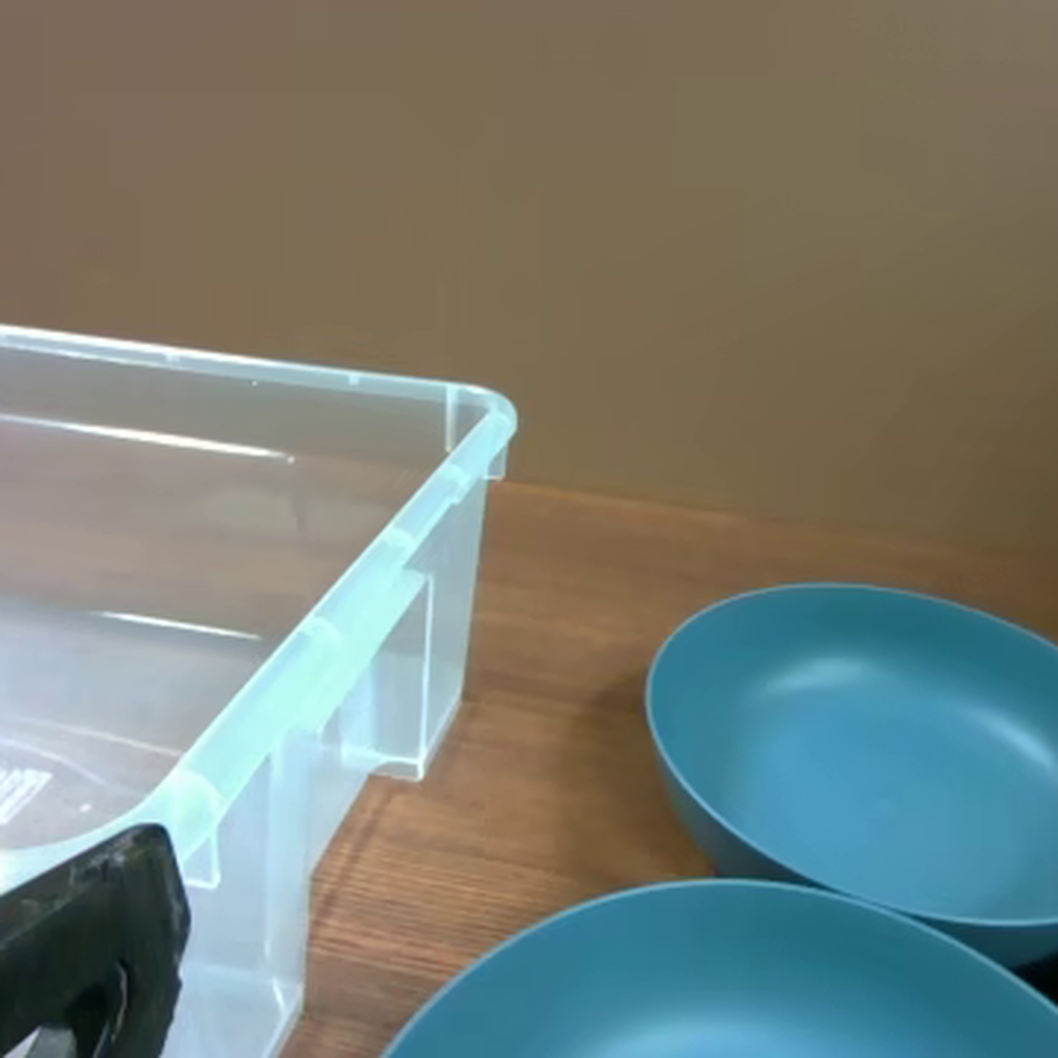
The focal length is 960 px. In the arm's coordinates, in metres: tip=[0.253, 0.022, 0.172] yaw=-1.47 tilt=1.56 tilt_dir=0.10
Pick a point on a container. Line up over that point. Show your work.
Container: at (107, 548)
Spot straight below the gripper: below the image
Gap right in the image ≈ -0.246 m
Gap up in the image ≈ 0.315 m
Image right, in the arm's axes = (cos(yaw), sin(yaw)) = (cos(-1.47), sin(-1.47)) = (0.101, -0.995)
Image up, in the arm's axes = (-sin(yaw), cos(yaw)) = (0.995, 0.101)
Move = gap right · image right + gap up · image up = -0.246 · (0.101, -0.995) + 0.315 · (0.995, 0.101) = (0.289, 0.277) m
Target = tip + move = (0.253, 0.022) + (0.289, 0.277) = (0.542, 0.299) m
Length of the move = √(0.289² + 0.277²) = 0.400 m
Lined up to begin with (within 0.02 m)? 0.400 ≥ 0.02, so no
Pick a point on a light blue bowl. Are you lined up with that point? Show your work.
Light blue bowl: at (912, 762)
Spot straight below the gripper: below the image
Gap right in the image ≈ 0.125 m
Gap up in the image ≈ 0.261 m
Image right, in the arm's axes = (cos(yaw), sin(yaw)) = (cos(-1.47), sin(-1.47)) = (0.101, -0.995)
Image up, in the arm's axes = (-sin(yaw), cos(yaw)) = (0.995, 0.101)
Move = gap right · image right + gap up · image up = 0.125 · (0.101, -0.995) + 0.261 · (0.995, 0.101) = (0.272, -0.098) m
Target = tip + move = (0.253, 0.022) + (0.272, -0.098) = (0.525, -0.076) m
Length of the move = √(0.272² + (-0.098)²) = 0.289 m
Lined up (within 0.02 m)? 0.289 ≥ 0.02, so no
